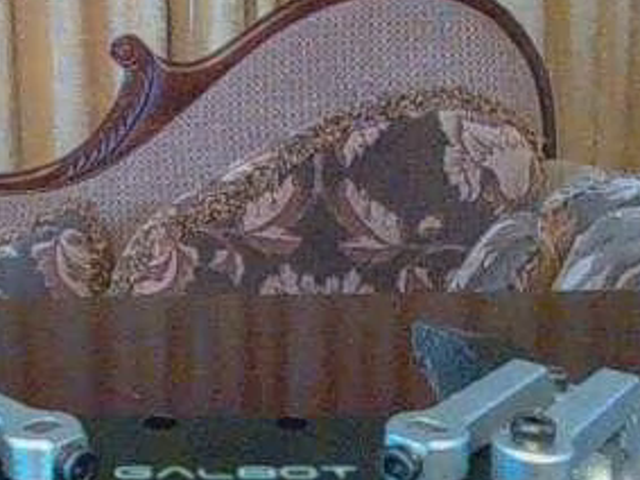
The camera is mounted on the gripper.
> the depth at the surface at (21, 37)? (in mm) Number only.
2092
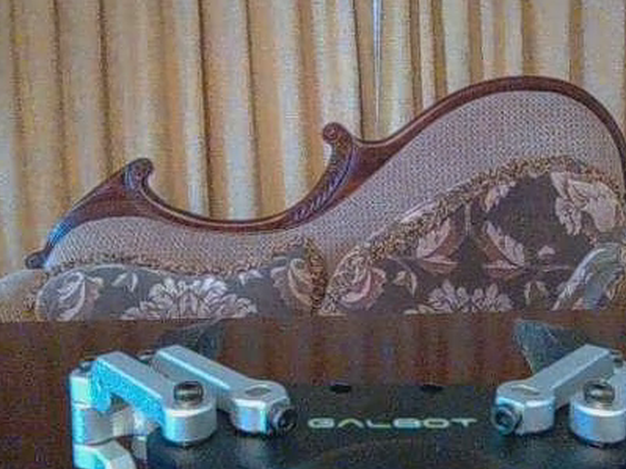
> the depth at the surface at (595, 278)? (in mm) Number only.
1093
